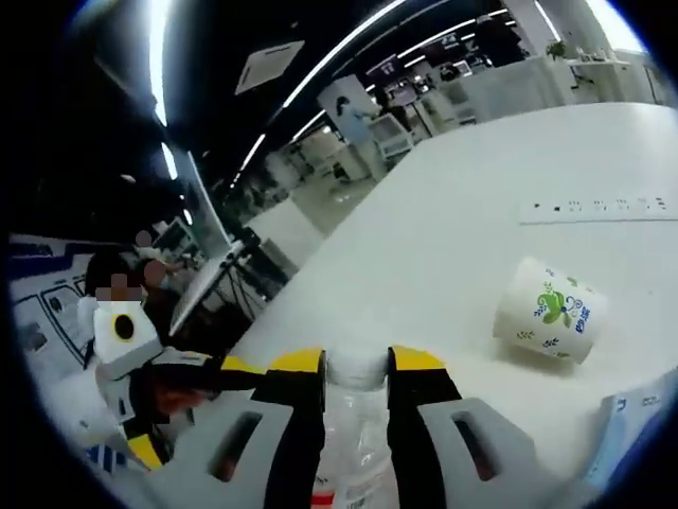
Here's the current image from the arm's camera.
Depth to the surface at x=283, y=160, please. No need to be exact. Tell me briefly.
The depth of the surface at x=283, y=160 is 450 cm.
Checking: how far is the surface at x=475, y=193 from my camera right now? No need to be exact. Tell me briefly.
The depth of the surface at x=475, y=193 is 35 cm.
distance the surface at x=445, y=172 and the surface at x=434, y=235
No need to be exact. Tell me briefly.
Between the surface at x=445, y=172 and the surface at x=434, y=235, the distance is 25 cm.
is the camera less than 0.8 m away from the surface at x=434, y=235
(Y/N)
Y
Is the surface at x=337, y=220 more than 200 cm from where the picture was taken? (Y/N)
Y
